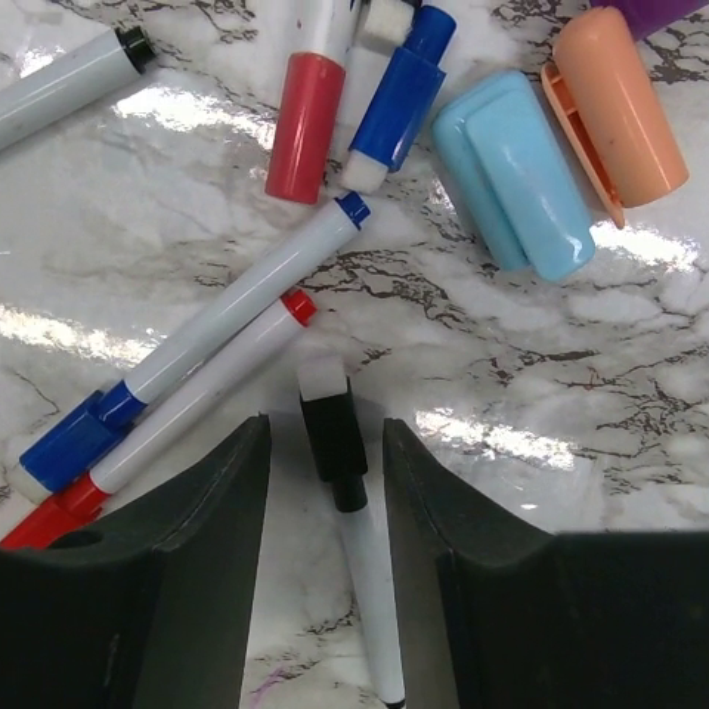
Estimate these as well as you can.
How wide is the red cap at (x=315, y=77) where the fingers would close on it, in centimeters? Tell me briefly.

Something like 1.2 cm.

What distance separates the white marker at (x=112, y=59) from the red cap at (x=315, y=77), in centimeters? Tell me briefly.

Somewhere around 4.2 cm.

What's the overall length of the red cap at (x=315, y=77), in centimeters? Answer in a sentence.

It comes to about 3.0 cm.

